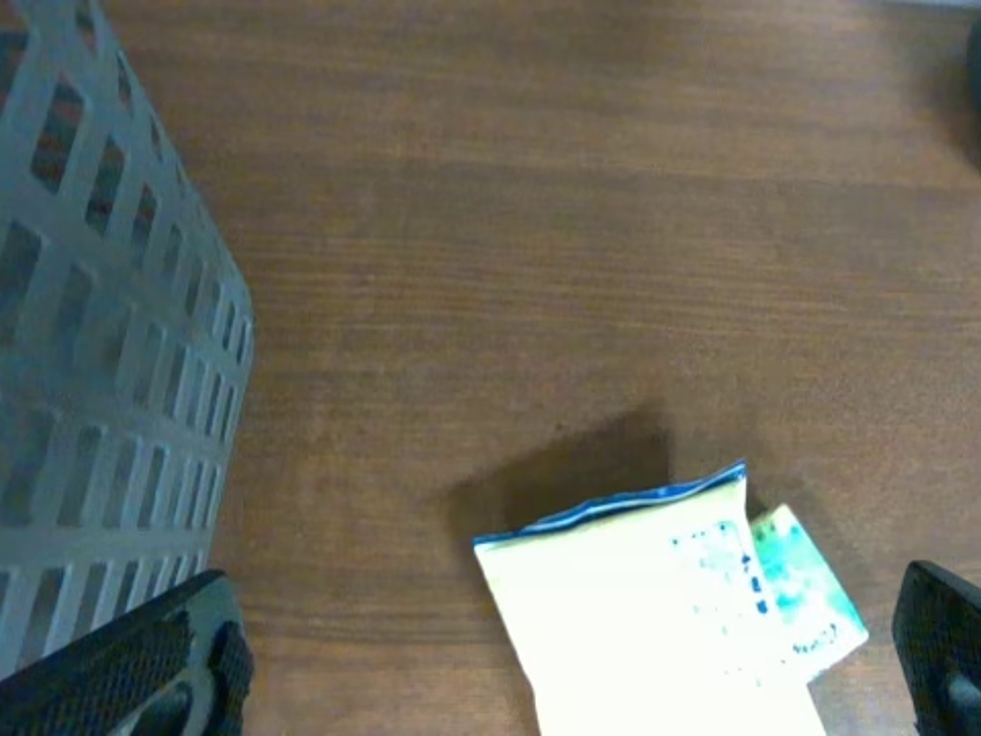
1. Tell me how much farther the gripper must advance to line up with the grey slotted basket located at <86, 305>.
0.105 m
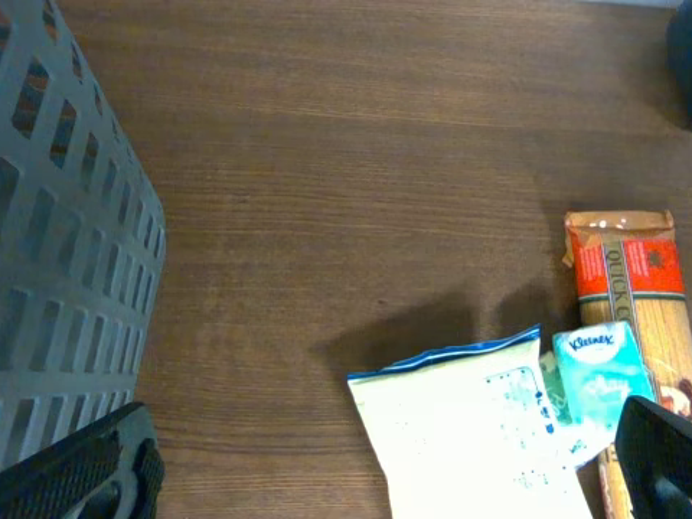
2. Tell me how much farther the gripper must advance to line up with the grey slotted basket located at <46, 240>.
0.102 m
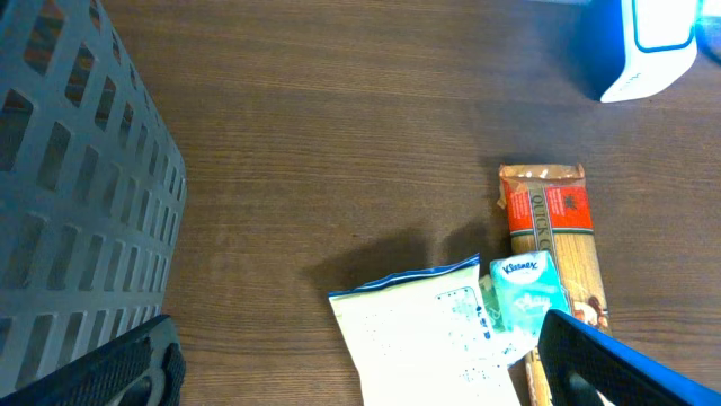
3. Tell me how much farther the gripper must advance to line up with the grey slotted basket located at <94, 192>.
0.101 m
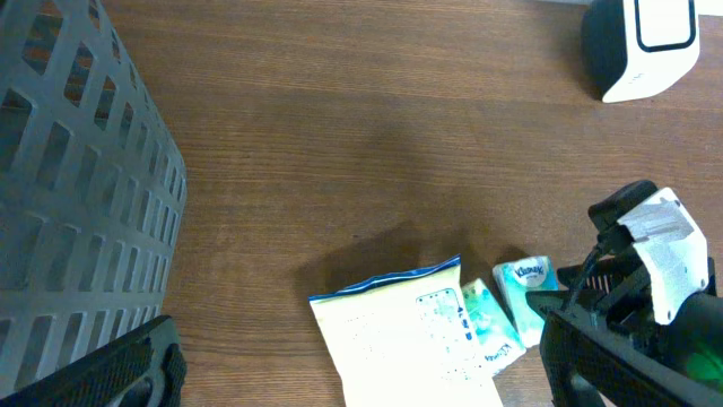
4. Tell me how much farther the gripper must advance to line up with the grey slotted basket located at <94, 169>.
0.105 m
